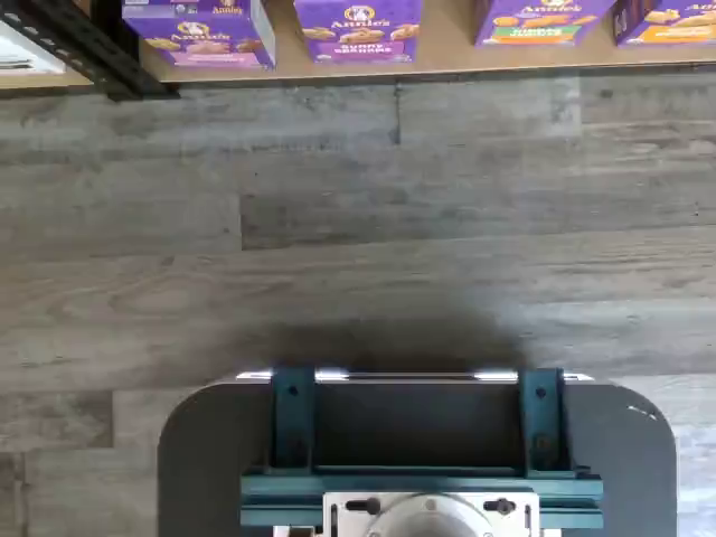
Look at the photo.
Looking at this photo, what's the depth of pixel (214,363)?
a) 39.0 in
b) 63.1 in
a) 39.0 in
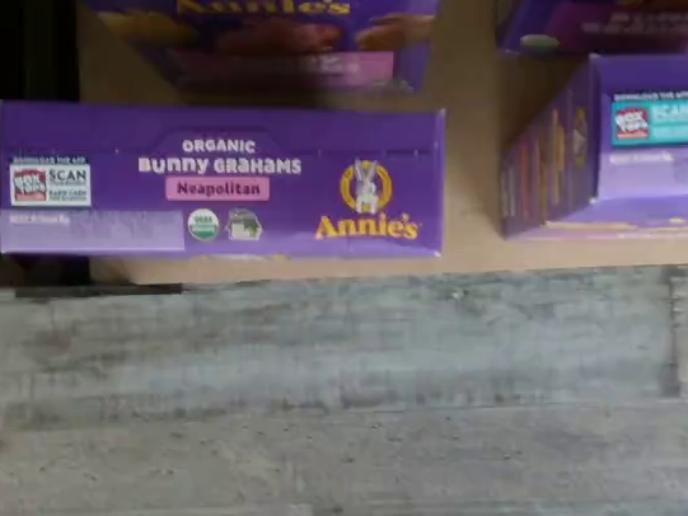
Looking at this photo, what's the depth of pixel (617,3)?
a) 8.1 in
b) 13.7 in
b) 13.7 in
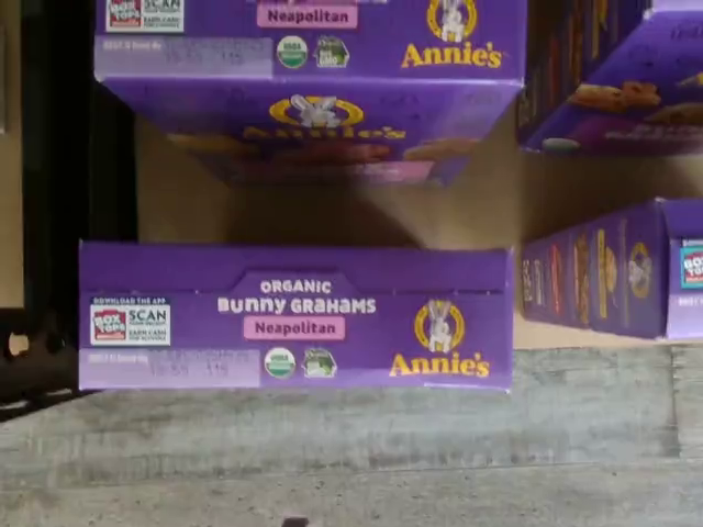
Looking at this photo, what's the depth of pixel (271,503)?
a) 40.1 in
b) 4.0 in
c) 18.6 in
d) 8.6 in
c) 18.6 in
